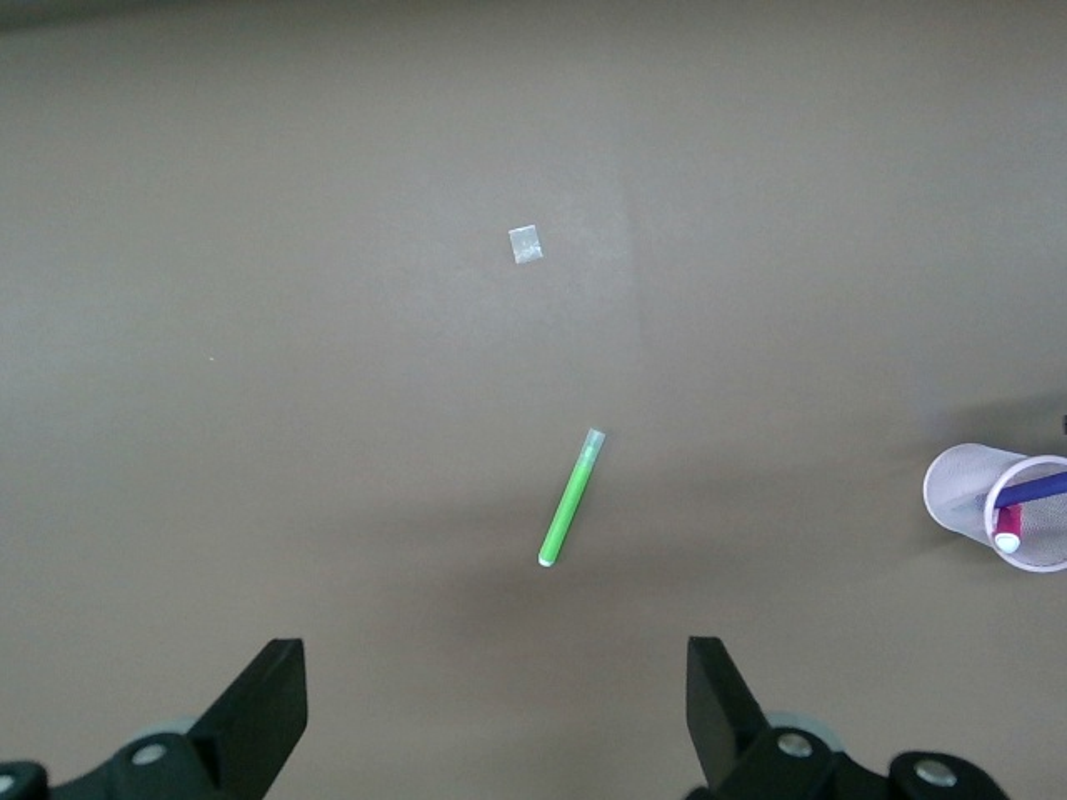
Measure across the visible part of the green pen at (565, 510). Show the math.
Actual size ≈ 13.1 cm
Edges: (543, 566), (598, 431)
Size in pixels = sqrt((598 - 543)^2 + (566 - 431)^2) = 146 px
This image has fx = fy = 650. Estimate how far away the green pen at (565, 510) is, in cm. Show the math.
Depth = focal length * actual size / size in pixels = 650 * 13.1 / 146 = 58.3 cm
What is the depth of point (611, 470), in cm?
58.3
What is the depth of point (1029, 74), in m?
0.54
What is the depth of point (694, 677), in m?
0.14
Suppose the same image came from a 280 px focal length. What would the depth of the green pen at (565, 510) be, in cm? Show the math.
Depth = focal length * actual size / size in pixels = 280 * 13.1 / 146 = 25.1 cm
